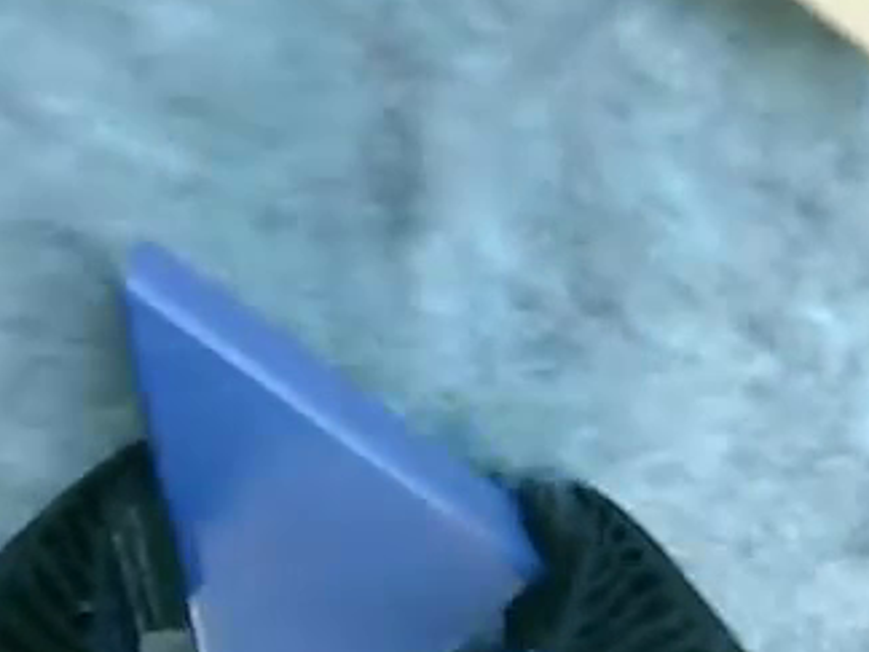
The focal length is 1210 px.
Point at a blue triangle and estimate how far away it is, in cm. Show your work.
Position in the image: (350, 556)
Endpoints: (178, 532), (466, 469)
Size in the image = √((466 - 178)² + (532 - 469)²) = 295 px
Actual size ≈ 2.6 cm
Distance from the camera = focal length × actual size / size in the image = 1210 × 2.6 / 295 = 10.7 cm
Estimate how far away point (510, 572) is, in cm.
10.5
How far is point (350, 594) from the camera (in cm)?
10.8
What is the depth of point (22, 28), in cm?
9.9
